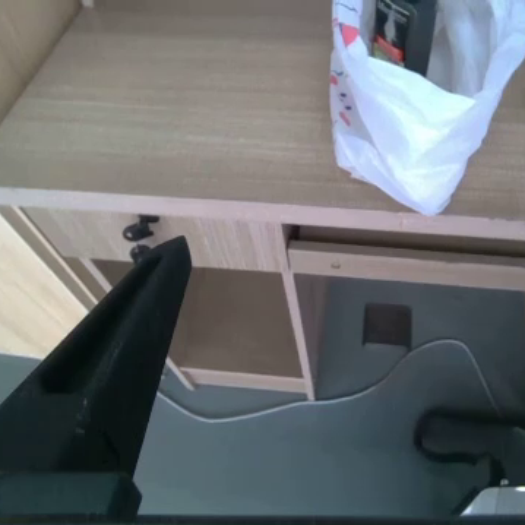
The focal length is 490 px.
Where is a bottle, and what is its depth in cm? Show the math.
Location: (404, 37)
Edges: (375, 34), (432, 38)
Apparent size = sqrt((432 - 375)^2 + (38 - 34)^2) = 57 px
Physical size ≈ 6.0 cm
Depth = focal length * physical size / apparent size = 490 * 6.0 / 57 = 51.6 cm
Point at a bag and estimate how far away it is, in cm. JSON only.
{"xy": [410, 117], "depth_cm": 36.9}
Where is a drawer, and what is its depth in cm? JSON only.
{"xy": [240, 246], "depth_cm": 54.1}
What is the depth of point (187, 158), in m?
0.484
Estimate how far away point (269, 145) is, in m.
0.493
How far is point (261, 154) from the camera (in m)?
0.487
